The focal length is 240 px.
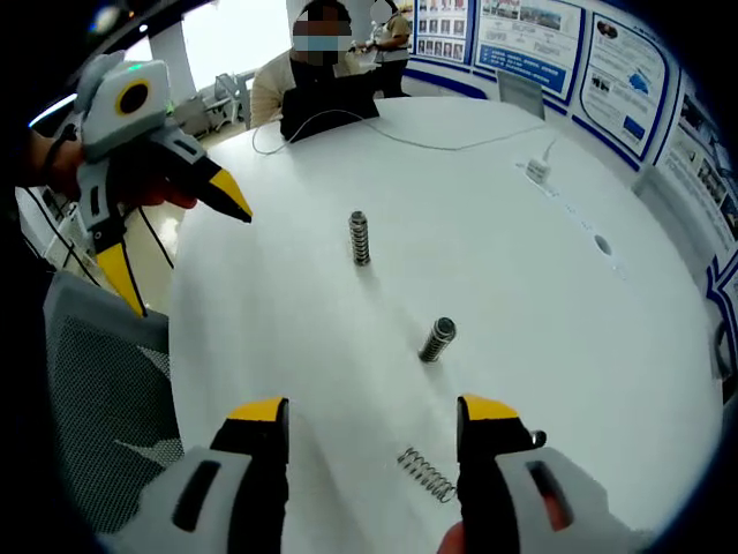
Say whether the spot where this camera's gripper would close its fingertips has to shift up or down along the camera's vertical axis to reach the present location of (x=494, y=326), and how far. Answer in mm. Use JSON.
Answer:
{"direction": "up", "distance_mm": 26}

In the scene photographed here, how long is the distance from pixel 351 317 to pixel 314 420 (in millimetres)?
91

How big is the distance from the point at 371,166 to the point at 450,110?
1.408 ft

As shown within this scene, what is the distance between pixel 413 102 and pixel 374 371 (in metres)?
0.729

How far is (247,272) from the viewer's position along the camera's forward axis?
0.771ft

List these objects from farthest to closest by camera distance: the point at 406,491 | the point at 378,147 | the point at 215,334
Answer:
the point at 378,147 > the point at 215,334 > the point at 406,491

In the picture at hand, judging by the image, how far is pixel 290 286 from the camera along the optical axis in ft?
0.734

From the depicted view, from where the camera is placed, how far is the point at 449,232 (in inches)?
10.16

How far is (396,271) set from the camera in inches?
9.08

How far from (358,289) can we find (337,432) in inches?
4.91

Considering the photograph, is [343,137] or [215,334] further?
[343,137]

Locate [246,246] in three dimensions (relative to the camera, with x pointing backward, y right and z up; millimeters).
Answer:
(-257, -151, 46)

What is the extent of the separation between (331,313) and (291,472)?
140 millimetres

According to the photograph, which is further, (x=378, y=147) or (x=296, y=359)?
(x=378, y=147)

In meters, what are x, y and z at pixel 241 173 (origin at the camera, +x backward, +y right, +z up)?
(-0.359, -0.239, 0.203)

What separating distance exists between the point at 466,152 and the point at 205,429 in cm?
53.3

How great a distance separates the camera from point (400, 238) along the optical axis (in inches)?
10.00

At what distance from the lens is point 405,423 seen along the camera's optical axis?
0.157m

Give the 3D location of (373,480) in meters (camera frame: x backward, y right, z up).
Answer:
(-0.133, -0.001, -0.140)

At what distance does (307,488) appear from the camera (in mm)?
127

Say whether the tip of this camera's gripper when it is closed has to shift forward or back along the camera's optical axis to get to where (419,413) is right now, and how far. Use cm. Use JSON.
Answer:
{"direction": "forward", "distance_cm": 3.5}

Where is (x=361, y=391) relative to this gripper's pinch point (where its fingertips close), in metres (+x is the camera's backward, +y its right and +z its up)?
(-0.046, -0.013, -0.018)

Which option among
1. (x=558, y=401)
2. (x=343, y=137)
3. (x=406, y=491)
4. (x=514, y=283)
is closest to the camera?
(x=406, y=491)

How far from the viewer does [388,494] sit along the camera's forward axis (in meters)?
0.126

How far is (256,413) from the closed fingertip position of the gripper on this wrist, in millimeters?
68

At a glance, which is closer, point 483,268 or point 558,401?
point 558,401

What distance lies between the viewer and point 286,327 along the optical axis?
0.201 m
